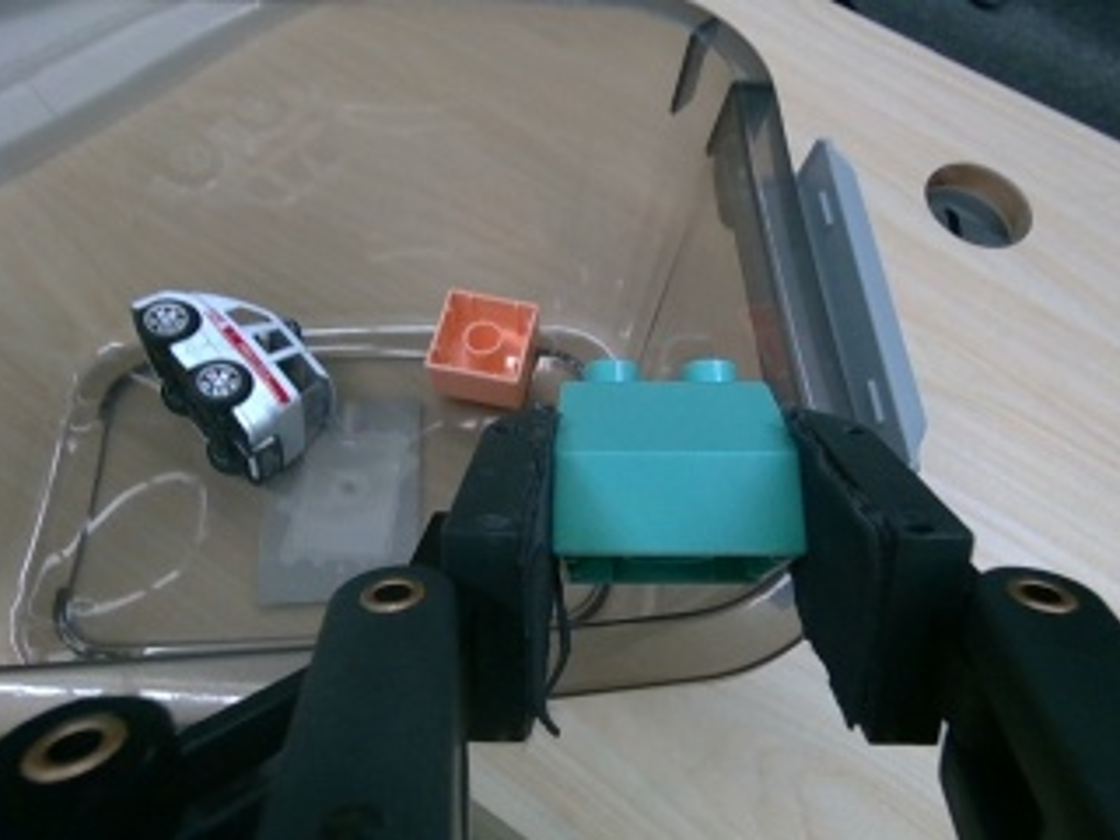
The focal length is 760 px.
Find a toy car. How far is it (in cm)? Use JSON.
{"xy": [246, 379], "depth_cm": 22.3}
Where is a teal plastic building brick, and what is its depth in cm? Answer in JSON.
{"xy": [677, 512], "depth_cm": 9.6}
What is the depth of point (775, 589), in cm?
10.2
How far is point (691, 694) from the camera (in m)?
0.240
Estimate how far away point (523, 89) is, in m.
0.347
